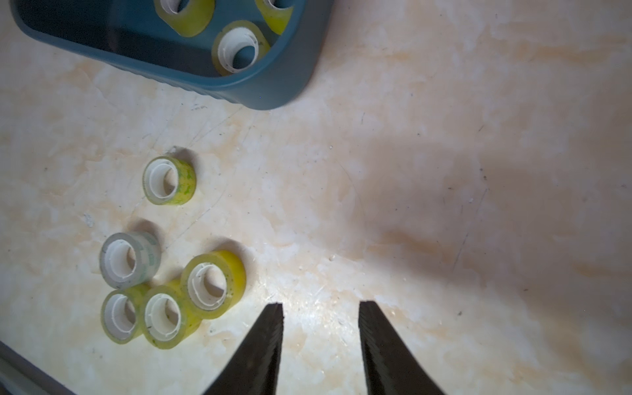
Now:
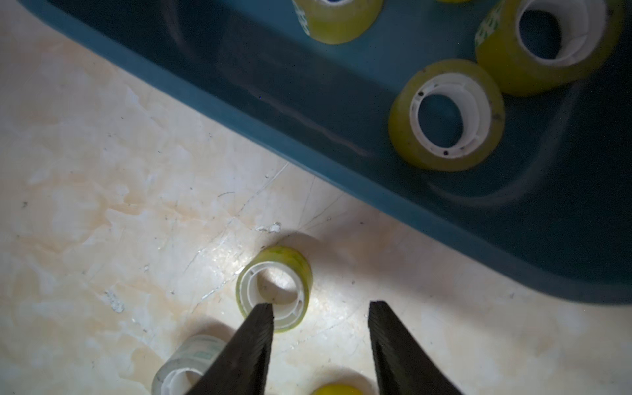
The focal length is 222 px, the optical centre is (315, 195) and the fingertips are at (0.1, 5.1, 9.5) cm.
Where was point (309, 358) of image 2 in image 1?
[198, 234]
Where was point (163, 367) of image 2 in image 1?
[106, 242]
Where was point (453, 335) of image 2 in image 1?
[284, 197]
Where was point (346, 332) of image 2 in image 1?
[218, 210]
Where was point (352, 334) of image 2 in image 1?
[223, 211]
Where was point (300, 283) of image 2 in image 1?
[176, 171]
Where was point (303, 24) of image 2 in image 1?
[174, 29]
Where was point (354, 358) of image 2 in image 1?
[226, 228]
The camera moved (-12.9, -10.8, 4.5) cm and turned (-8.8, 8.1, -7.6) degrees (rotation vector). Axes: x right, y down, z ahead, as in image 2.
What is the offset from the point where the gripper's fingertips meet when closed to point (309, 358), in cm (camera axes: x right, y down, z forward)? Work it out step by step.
Same point in image 1: (198, 234)
Lens distortion: small
With the camera's turn undone = (198, 234) rotated by (8.8, -8.1, 7.6) degrees = (154, 182)
Shift in y = 182 − 358 = -176 px
Pixels from centre = 182 − 195 = -13 px
Depth = (focal length × move down − pixels from centre × move ahead) / shift = (222 × (-10.8) − (-13) × 4.5) / (-176) = (-2397.6 − (-58.5)) / (-176) = -2339.1 / (-176) = 13.3 cm
Right of the camera ≈ -0.4 cm
Down from the camera ≈ 9.1 cm
From the fingertips = (right, down, depth) − fingertips = (-0.4, 9.1, 13.3) − (0.1, 5.1, 9.5) = (-0.5, 4.0, 3.8) cm
If I closed now, would that point be between the fingertips? no
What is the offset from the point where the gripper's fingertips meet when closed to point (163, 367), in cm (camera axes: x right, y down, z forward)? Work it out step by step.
Same point in image 1: (106, 242)
Lens distortion: small
With the camera's turn undone = (106, 242) rotated by (8.8, -8.1, 7.6) degrees = (38, 178)
Shift in y = 178 − 367 = -189 px
Pixels from centre = 178 − 195 = -17 px
Depth = (focal length × move down − pixels from centre × move ahead) / shift = (222 × (-10.8) − (-17) × 4.5) / (-189) = (-2397.6 − (-76.5)) / (-189) = -2321.1 / (-189) = 12.3 cm
Right of the camera ≈ -8.5 cm
Down from the camera ≈ 8.9 cm
From the fingertips = (right, down, depth) − fingertips = (-8.5, 8.9, 12.3) − (0.1, 5.1, 9.5) = (-8.6, 3.8, 2.8) cm
If I closed now, would that point be between the fingertips? no
